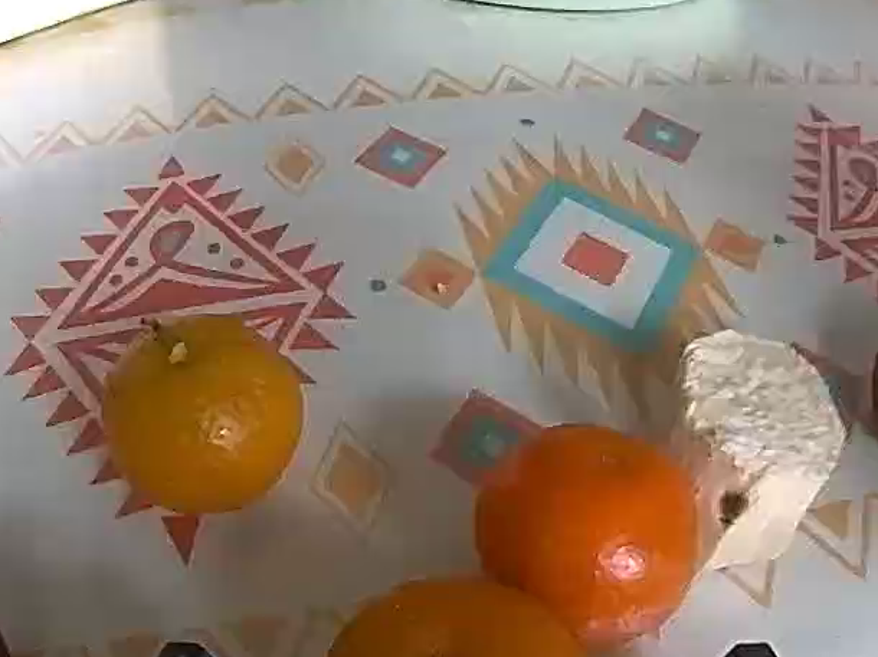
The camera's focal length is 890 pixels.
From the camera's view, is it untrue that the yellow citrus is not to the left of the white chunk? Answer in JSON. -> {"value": "yes"}
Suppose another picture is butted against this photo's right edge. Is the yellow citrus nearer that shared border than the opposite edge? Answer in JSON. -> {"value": "no"}
